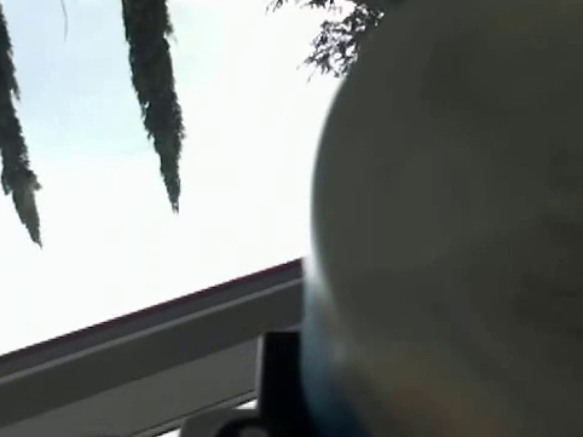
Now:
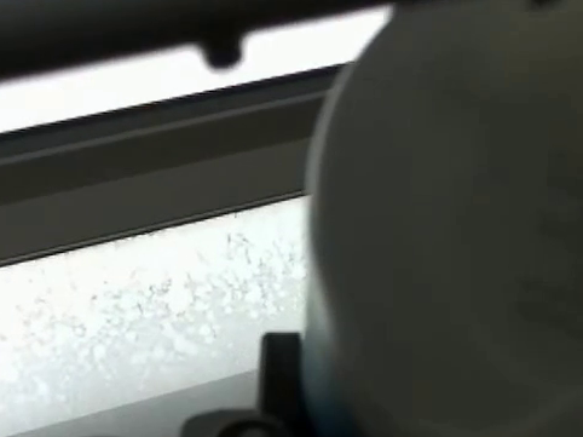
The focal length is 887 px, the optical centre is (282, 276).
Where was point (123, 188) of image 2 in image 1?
[101, 403]
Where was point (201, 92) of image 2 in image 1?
[167, 301]
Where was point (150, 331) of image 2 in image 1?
out of view
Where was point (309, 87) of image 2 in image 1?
[268, 284]
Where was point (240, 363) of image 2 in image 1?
out of view
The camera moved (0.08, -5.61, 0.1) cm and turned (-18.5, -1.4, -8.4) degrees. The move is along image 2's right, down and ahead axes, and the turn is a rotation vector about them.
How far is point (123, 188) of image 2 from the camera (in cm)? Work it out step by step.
In image 1: (101, 403)
Lens distortion: small
Corrected for the turn = (101, 403) rotated by (18.5, 1.4, 8.4) degrees = (126, 88)
Parallax in y = 88 - 188 = -100 px
Pixels from centre = 88 - 276 = -188 px
Depth = (focal length * move down - pixels from centre * move ahead) / parallax = (887 * (-5.61) - (-188) * 0.1) / (-100) = (-4976.07 - (-18.8)) / (-100) = -4957.27 / (-100) = 49.6 cm
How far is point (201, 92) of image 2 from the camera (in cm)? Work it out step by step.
In image 1: (167, 301)
Lens distortion: small
Corrected for the turn = (167, 301) rotated by (18.5, 1.4, 8.4) degrees = (203, -9)
Parallax in y = -9 - 92 = -101 px
Pixels from centre = -9 - 276 = -285 px
Depth = (focal length * move down - pixels from centre * move ahead) / parallax = (887 * (-5.61) - (-285) * 0.1) / (-101) = (-4976.07 - (-28.5)) / (-101) = -4947.57 / (-101) = 49.0 cm
